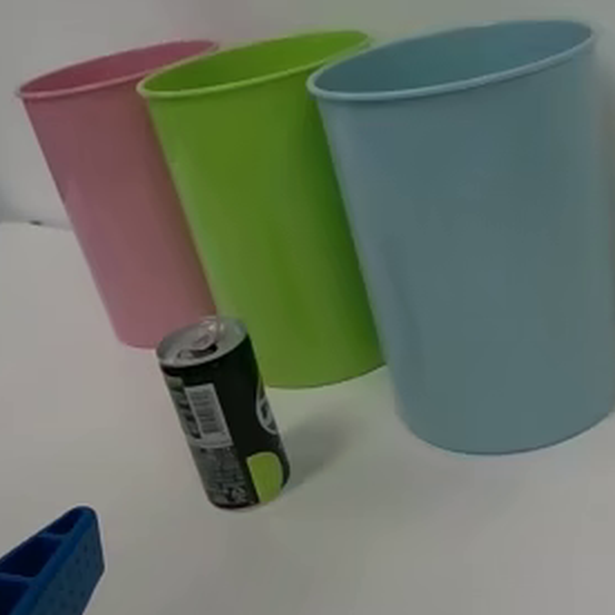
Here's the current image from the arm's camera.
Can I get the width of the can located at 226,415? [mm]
49mm.
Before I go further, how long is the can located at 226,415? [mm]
112mm.
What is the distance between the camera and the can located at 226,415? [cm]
48.6cm.
